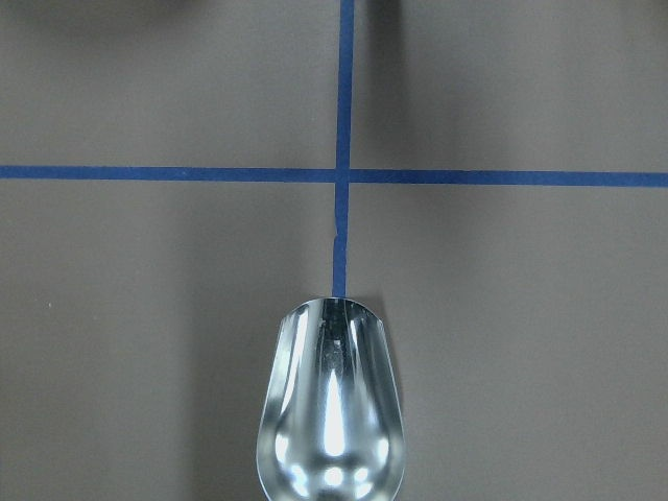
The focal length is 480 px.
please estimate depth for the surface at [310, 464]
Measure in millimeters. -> 329 mm
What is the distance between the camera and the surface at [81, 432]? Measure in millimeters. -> 371 mm
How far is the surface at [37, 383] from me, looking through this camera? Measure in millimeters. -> 373 mm
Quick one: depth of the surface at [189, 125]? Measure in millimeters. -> 364 mm
